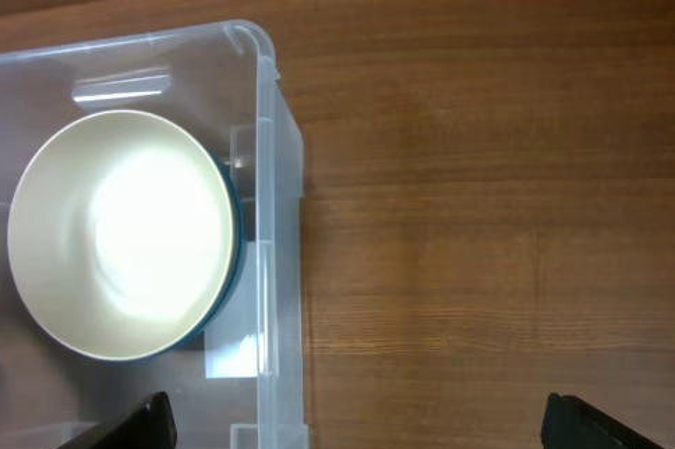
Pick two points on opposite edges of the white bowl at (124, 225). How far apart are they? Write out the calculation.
Physical size ≈ 20.0 cm
Opposite edges: (93, 114), (153, 354)
Size in pixels = √((153 − 93)² + (354 − 114)²) = 247 px
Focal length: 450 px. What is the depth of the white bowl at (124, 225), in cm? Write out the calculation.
Distance from the camera = focal length × physical size / size in pixels = 450 × 20.0 / 247 = 36.4 cm
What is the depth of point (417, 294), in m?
0.40
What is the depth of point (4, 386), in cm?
44.2
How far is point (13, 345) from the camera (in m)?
0.45
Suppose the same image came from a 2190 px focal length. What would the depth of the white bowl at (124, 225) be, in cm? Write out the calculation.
Distance from the camera = focal length × physical size / size in pixels = 2190 × 20.0 / 247 = 177.3 cm
